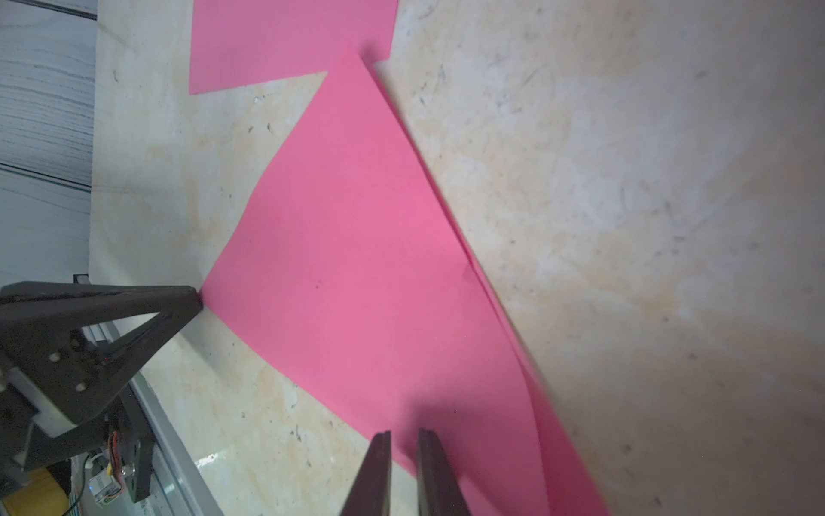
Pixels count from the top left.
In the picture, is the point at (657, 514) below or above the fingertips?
below
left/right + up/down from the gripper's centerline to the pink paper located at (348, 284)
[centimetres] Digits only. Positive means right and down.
-2.4, -3.4
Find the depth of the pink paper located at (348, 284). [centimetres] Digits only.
11.2
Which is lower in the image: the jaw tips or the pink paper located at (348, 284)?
the jaw tips
